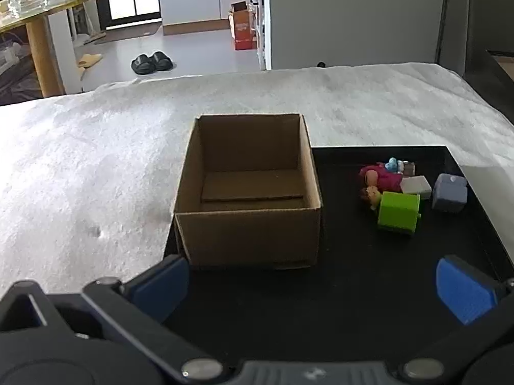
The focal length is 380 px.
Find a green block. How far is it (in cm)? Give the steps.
Pixel: (399, 213)
Edges: (379, 210), (419, 215)
Size in the image = sqrt((419 - 379)^2 + (215 - 210)^2) = 40 px
True size ≈ 5.0 cm
Distance = focal length * true size / size in the image = 380 * 5.0 / 40 = 47.5 cm
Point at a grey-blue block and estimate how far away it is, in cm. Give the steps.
Pixel: (450, 197)
Edges: (447, 212), (453, 175)
Size in the image = sqrt((453 - 447)^2 + (212 - 175)^2) = 37 px
True size ≈ 5.3 cm
Distance = focal length * true size / size in the image = 380 * 5.3 / 37 = 54.4 cm
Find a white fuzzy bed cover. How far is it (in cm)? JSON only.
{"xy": [56, 193], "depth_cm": 53.8}
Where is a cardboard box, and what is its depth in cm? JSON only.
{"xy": [248, 197], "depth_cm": 52.1}
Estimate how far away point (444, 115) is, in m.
0.77
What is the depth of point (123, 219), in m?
0.49
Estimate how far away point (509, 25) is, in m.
1.01
